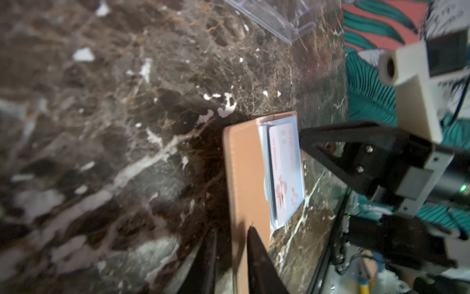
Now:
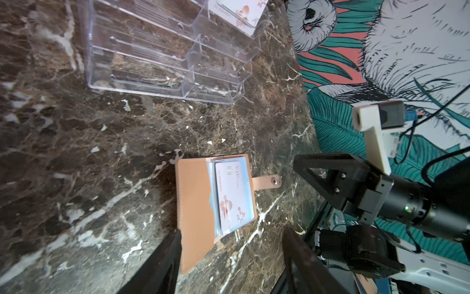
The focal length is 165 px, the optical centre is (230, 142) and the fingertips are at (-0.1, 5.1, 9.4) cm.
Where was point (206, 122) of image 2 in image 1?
[263, 60]
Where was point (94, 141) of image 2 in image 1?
[80, 35]
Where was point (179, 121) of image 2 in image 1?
[231, 46]
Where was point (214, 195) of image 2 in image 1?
[268, 179]
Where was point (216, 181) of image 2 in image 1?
[270, 159]
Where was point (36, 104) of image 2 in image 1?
out of view
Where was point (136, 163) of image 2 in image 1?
[169, 105]
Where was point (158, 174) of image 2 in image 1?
[202, 130]
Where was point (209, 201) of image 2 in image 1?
[263, 188]
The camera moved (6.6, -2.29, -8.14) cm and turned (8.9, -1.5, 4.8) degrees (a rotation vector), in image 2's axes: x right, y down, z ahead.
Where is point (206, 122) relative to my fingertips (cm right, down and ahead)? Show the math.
In image 1: (263, 60)
Lens distortion: small
With the camera's turn undone = (263, 60) rotated by (-8.9, 1.5, -4.8) degrees = (260, 87)
Parallax in x = 260 − 206 = 54 px
Pixels from centre = 260 − 230 = 30 px
Depth = (focal length × move right − pixels from centre × move ahead) / parallax = (165 × 6.6 − 30 × (-8.14)) / 54 = (1089 − (-244.2)) / 54 = 1333.2 / 54 = 24.7 cm
Right of the camera ≈ -3.5 cm
Down from the camera ≈ -2.7 cm
Offset = (right, down, depth) − fingertips = (-3.5, -2.7, 24.7) − (-0.1, 5.1, 9.4) = (-3.4, -7.8, 15.3) cm
Would the fingertips close on that exact spot? no
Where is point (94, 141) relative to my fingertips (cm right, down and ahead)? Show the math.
In image 1: (80, 35)
Lens distortion: small
With the camera's turn undone = (80, 35) rotated by (-8.9, 1.5, -4.8) degrees = (92, 81)
Parallax in y = 81 − 141 = -60 px
Pixels from centre = 81 − 142 = -61 px
Depth = (focal length × move down − pixels from centre × move ahead) / parallax = (165 × (-2.29) − (-61) × (-8.14)) / (-60) = (-377.85 − 496.54) / (-60) = -874.39 / (-60) = 14.6 cm
Right of the camera = (x − centre x) × depth / focal length = (94 − 230) × 14.6 / 165 = -12.0 cm
Down from the camera = (y − centre y) × depth / focal length = (141 − 142) × 14.6 / 165 = -0.1 cm
Offset = (right, down, depth) − fingertips = (-12.0, -0.1, 14.6) − (-0.1, 5.1, 9.4) = (-11.9, -5.2, 5.2) cm
Would the fingertips close on that exact spot? no
